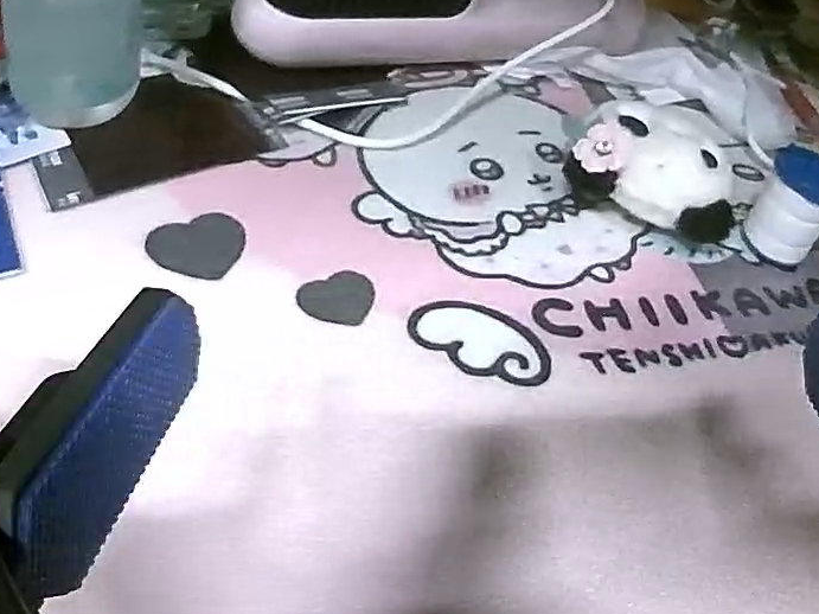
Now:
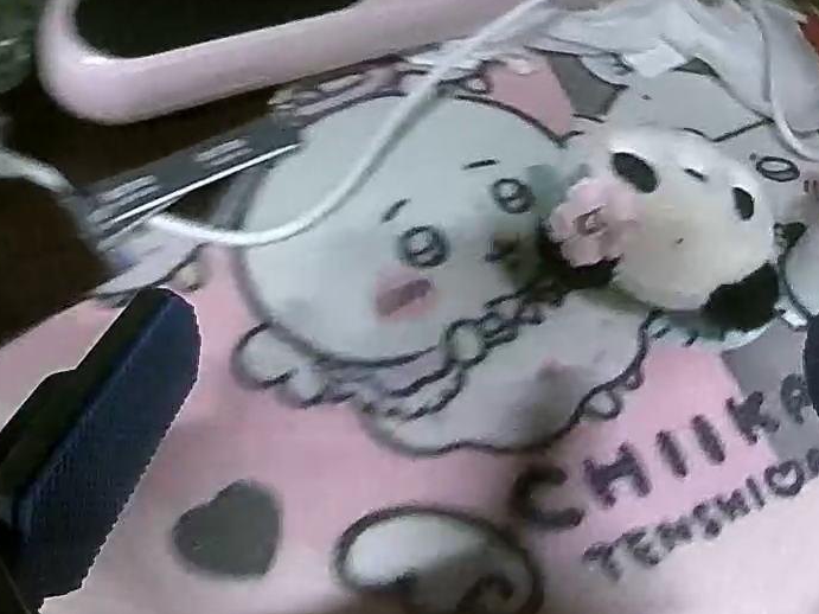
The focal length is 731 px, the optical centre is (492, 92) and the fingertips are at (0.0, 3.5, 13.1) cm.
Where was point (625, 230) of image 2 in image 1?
[624, 157]
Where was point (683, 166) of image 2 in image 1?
[668, 128]
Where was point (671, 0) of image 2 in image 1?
[678, 57]
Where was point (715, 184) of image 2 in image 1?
[690, 143]
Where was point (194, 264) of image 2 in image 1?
[330, 152]
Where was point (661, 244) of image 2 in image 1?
[649, 169]
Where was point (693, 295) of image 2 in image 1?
[669, 210]
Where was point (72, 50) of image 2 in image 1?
[259, 7]
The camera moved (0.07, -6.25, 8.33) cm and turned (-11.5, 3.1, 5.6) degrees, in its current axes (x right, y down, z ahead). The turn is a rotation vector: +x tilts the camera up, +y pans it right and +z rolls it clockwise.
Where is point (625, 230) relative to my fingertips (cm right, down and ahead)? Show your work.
Match in image 1: (624, 157)
Lens distortion: small
Without the rotation = (624, 157) rotated by (11.5, -3.1, -5.6) degrees = (582, -1)
Shift in y = -1 - 230 = -231 px
Pixels from centre = -1 - 92 = -93 px
Depth = (focal length * move down - pixels from centre * move ahead) / shift = (731 * (-6.25) - (-93) * 8.33) / (-231) = (-4568.75 - (-774.69)) / (-231) = -3794.06 / (-231) = 16.4 cm
Right of the camera = (x - centre x) * depth / focal length = (625 - 492) * 16.4 / 731 = 3.0 cm
Down from the camera = (y - centre y) * depth / focal length = (230 - 92) * 16.4 / 731 = 3.1 cm
From the fingertips = (right, down, depth) - fingertips = (3.0, 3.1, 16.4) - (0.0, 3.5, 13.1) = (3.0, -0.4, 3.3) cm
Would closing now pinch that exact spot? no
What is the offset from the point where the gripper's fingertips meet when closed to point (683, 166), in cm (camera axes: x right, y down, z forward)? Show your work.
Match in image 1: (668, 128)
Lens distortion: small
Without the rotation = (668, 128) rotated by (11.5, -3.1, -5.6) degrees = (624, -35)
Shift in y = -35 - 166 = -201 px
Pixels from centre = -35 - 92 = -127 px
Depth = (focal length * move down - pixels from centre * move ahead) / shift = (731 * (-6.25) - (-127) * 8.33) / (-201) = (-4568.75 - (-1057.91)) / (-201) = -3510.84 / (-201) = 17.5 cm
Right of the camera = (x - centre x) * depth / focal length = (683 - 492) * 17.5 / 731 = 4.6 cm
Down from the camera = (y - centre y) * depth / focal length = (166 - 92) * 17.5 / 731 = 1.8 cm
From the fingertips = (right, down, depth) - fingertips = (4.6, 1.8, 17.5) - (0.0, 3.5, 13.1) = (4.6, -1.7, 4.4) cm
Would closing now pinch that exact spot? no
